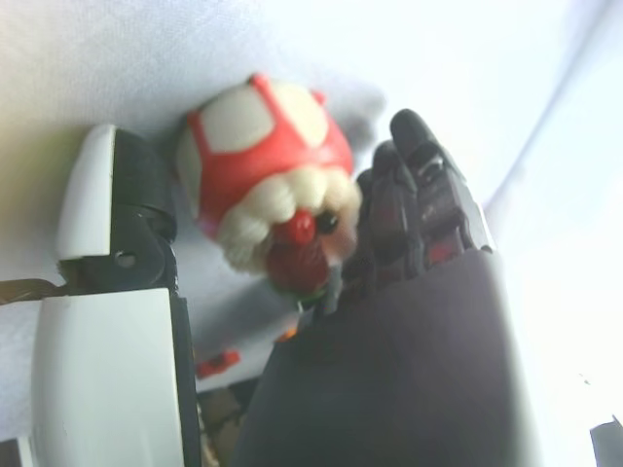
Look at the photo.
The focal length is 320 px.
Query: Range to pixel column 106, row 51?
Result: 9.2cm.
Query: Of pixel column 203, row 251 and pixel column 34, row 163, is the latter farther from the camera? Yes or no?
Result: No.
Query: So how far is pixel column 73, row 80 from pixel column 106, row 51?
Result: 1.3cm.
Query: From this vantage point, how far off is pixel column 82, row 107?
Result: 10.0cm.
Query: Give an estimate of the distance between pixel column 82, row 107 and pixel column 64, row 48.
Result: 1.8cm.
